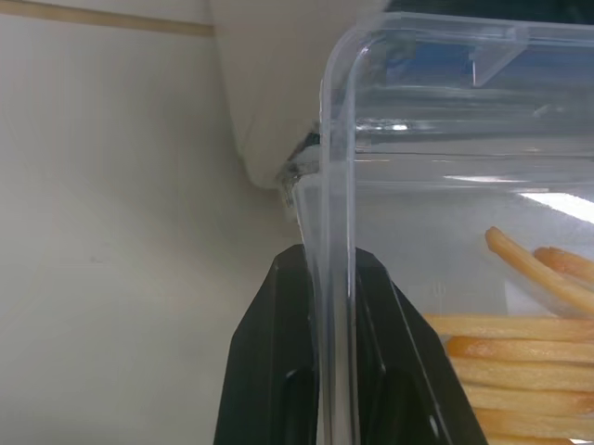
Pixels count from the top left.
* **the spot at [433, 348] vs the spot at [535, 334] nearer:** the spot at [433, 348]
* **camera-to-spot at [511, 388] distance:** 0.112m
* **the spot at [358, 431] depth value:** 0.067m
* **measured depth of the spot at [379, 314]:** 0.067m
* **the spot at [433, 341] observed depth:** 0.065m
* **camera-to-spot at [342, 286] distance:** 0.075m
